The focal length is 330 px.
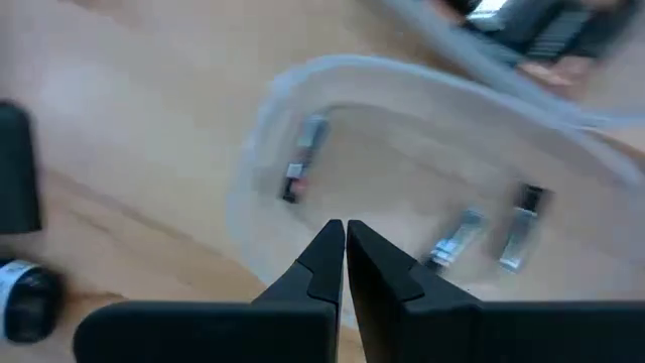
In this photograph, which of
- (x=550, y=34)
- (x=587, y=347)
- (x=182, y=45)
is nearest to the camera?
(x=587, y=347)

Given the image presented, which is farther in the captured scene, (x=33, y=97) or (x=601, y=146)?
(x=33, y=97)

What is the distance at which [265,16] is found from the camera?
153 millimetres

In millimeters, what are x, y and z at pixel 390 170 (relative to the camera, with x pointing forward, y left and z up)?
(159, -34, 6)

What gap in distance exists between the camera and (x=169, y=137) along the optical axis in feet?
0.551

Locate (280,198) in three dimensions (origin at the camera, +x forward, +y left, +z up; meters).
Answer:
(0.167, 0.020, -0.008)

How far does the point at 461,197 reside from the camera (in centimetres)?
15.7

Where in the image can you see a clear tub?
[423,151]

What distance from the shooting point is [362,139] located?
158 millimetres

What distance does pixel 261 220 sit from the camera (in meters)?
0.170

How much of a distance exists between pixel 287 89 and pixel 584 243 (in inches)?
6.31

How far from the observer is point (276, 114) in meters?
0.160

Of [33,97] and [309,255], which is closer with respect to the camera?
[309,255]

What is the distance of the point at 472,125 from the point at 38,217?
0.767 ft

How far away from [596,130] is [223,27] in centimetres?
17.8

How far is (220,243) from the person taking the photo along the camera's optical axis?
175 millimetres

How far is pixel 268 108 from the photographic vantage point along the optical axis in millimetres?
160
